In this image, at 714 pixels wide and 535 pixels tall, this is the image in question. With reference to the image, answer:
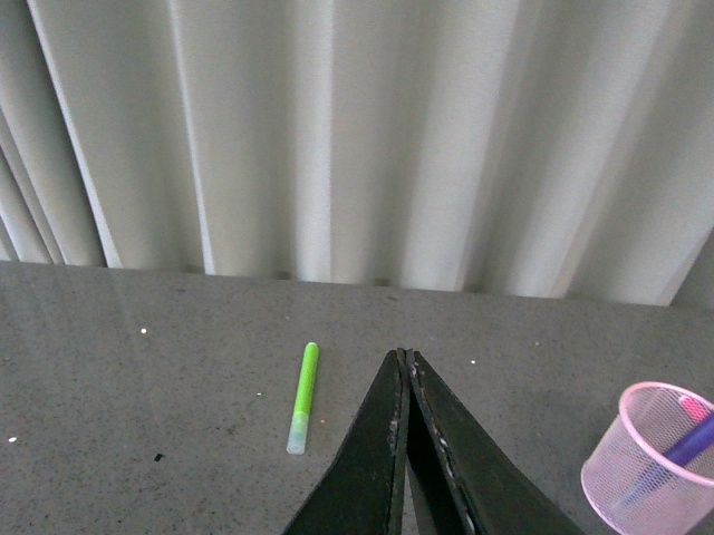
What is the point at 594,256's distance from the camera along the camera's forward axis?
0.634 metres

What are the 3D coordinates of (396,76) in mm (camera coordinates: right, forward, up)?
(44, 486, 216)

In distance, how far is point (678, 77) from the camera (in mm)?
498

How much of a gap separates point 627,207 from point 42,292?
2.549ft

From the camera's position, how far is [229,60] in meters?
0.472

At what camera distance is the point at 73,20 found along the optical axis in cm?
43.9

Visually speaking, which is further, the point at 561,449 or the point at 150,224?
the point at 150,224

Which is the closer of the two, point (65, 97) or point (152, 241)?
point (65, 97)

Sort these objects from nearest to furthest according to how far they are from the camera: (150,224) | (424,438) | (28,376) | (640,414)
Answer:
(424,438) → (640,414) → (28,376) → (150,224)

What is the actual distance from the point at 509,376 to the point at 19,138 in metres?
0.620

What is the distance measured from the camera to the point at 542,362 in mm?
518

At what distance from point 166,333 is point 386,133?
349 mm

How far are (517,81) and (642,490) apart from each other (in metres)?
0.408

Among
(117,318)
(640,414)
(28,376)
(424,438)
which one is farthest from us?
(117,318)

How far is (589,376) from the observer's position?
0.505 meters

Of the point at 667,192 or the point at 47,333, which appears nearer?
the point at 47,333

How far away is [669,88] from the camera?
0.505 meters

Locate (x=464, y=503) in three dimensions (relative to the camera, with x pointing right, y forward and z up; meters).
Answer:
(0.015, 0.059, -0.031)

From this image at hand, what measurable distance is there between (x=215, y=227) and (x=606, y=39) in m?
0.490

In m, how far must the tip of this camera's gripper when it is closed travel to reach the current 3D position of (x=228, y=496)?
0.323

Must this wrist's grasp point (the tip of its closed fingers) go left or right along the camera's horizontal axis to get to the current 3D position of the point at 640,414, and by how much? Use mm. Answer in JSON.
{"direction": "right", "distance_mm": 235}

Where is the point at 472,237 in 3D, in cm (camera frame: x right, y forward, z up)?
(15.1, 58.2, 4.7)

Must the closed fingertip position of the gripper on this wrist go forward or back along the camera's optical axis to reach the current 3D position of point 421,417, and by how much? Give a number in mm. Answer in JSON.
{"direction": "back", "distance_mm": 25}

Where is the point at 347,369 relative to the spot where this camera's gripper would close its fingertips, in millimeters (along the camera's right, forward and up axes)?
(-19, 386, -83)

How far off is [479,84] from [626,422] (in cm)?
34.8

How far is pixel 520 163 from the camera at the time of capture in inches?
22.30

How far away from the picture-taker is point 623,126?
48.8 cm
